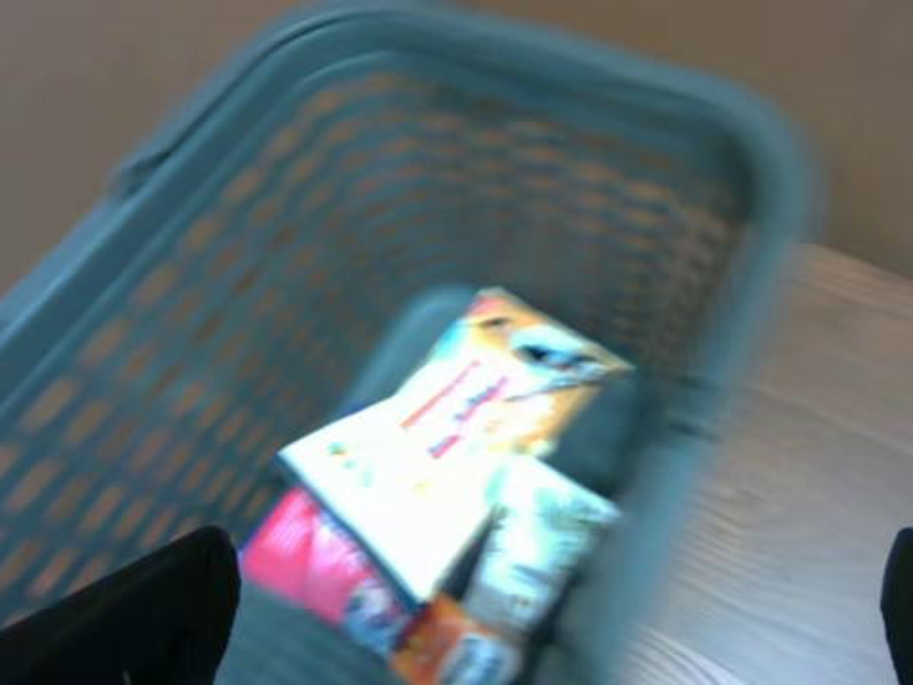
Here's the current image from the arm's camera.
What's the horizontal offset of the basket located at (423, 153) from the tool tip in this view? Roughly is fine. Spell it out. left: eight centimetres
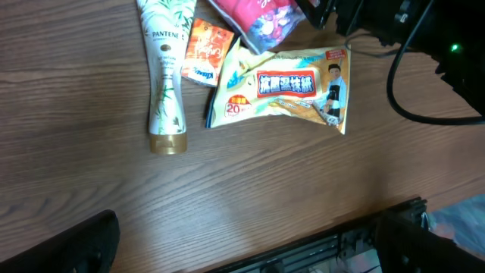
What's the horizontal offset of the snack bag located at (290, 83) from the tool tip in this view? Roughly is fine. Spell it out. right: seven centimetres
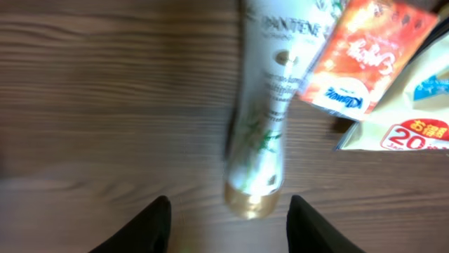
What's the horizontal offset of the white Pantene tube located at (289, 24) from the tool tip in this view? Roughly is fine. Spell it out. right: four centimetres
